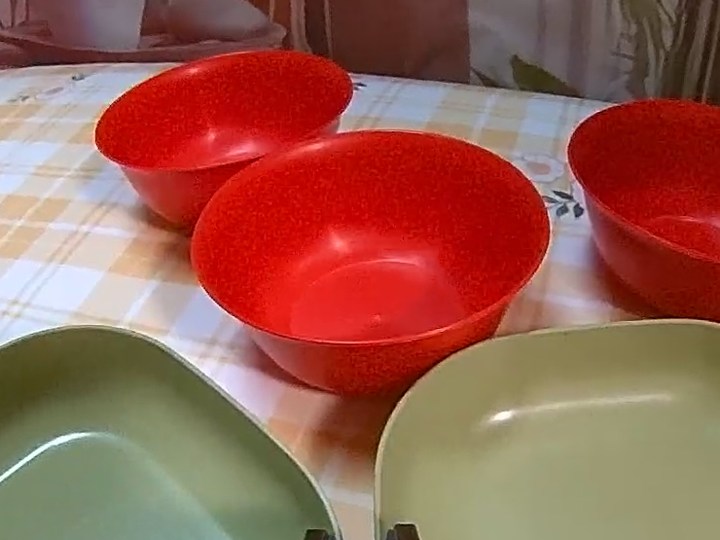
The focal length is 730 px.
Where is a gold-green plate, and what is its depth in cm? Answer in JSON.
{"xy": [675, 460], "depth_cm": 21.8}
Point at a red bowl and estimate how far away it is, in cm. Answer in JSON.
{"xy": [368, 254], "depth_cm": 29.5}
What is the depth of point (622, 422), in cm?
22.7
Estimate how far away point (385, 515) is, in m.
0.188
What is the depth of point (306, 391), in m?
0.259
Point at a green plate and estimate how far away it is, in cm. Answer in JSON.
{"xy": [76, 460], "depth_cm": 20.8}
